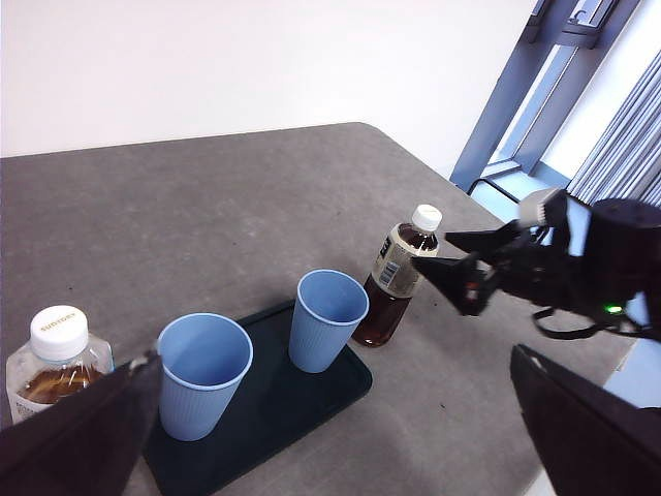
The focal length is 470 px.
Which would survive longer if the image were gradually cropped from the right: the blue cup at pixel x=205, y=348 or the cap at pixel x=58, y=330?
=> the cap
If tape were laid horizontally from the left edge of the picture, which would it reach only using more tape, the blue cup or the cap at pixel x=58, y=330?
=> the blue cup
